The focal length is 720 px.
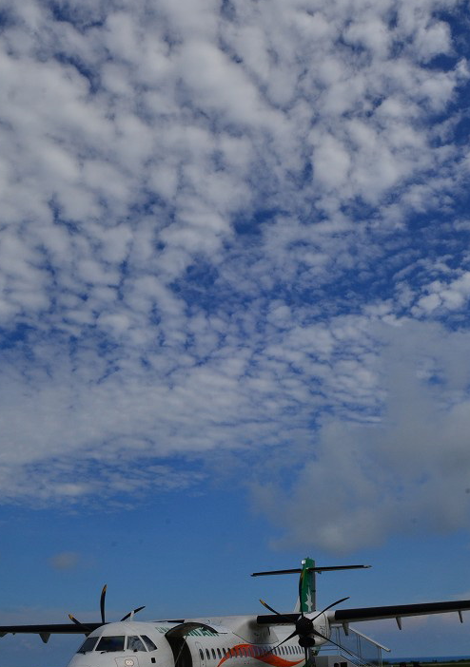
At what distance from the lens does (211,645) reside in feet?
72.7

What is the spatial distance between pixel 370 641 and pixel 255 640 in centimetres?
545

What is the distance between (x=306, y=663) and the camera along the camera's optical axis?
29047mm

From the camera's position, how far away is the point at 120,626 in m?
19.2

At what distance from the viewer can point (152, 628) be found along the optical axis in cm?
2030

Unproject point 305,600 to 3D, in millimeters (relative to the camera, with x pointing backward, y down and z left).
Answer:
(-31429, 12054, -3162)

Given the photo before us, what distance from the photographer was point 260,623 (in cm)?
2617

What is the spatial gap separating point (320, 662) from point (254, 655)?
4.87m

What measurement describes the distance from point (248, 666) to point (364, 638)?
6.05 m

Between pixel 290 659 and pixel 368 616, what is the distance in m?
3.73

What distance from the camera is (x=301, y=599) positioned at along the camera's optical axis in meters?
30.7

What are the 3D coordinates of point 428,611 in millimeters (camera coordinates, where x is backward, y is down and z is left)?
(-25254, 10106, -6964)

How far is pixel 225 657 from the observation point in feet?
74.8

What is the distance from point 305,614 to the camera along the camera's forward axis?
28.1 metres

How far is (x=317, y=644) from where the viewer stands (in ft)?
89.0

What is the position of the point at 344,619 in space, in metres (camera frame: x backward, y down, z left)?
(-27.35, 11.22, -4.27)

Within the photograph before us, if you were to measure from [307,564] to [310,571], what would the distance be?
1.09ft

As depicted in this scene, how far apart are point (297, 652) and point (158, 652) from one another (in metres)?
11.4
